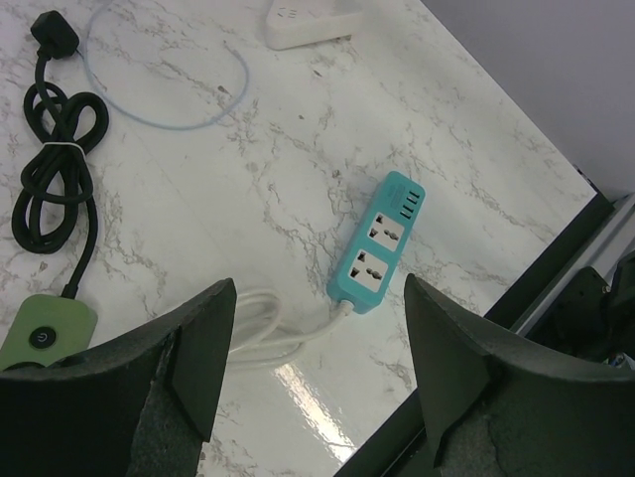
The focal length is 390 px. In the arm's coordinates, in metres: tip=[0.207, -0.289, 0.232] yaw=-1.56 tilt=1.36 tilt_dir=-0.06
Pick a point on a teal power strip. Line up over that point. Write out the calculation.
Teal power strip: pixel (360, 280)
Spot straight below the gripper: (247, 371)
Gap right in the picture ≈ 0.096 m
Gap up in the picture ≈ 0.082 m
Picture right, in the arm's axes = (cos(yaw), sin(yaw)) = (cos(-1.56), sin(-1.56)) = (0.011, -1.000)
Picture up, in the arm's axes = (-sin(yaw), cos(yaw)) = (1.000, 0.011)
Move = gap right × picture right + gap up × picture up = 0.096 × (0.011, -1.000) + 0.082 × (1.000, 0.011) = (0.083, -0.095) m
Target = tip + move = (0.207, -0.289) + (0.083, -0.095) = (0.290, -0.384) m
Distance to move = √(0.083² + (-0.095)²) = 0.126 m
Lined up to begin with (within 0.02 m)? 0.126 ≥ 0.02, so no
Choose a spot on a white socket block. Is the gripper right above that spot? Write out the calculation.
White socket block: pixel (296, 22)
Spot straight below the gripper: (247, 371)
Gap right in the picture ≈ 0.017 m
Gap up in the picture ≈ 0.401 m
Picture right, in the arm's axes = (cos(yaw), sin(yaw)) = (cos(-1.56), sin(-1.56)) = (0.011, -1.000)
Picture up, in the arm's axes = (-sin(yaw), cos(yaw)) = (1.000, 0.011)
Move = gap right × picture right + gap up × picture up = 0.017 × (0.011, -1.000) + 0.401 × (1.000, 0.011) = (0.401, -0.013) m
Target = tip + move = (0.207, -0.289) + (0.401, -0.013) = (0.608, -0.302) m
Distance to move = √(0.401² + (-0.013)²) = 0.401 m
Lined up (within 0.02 m)? 0.401 ≥ 0.02, so no
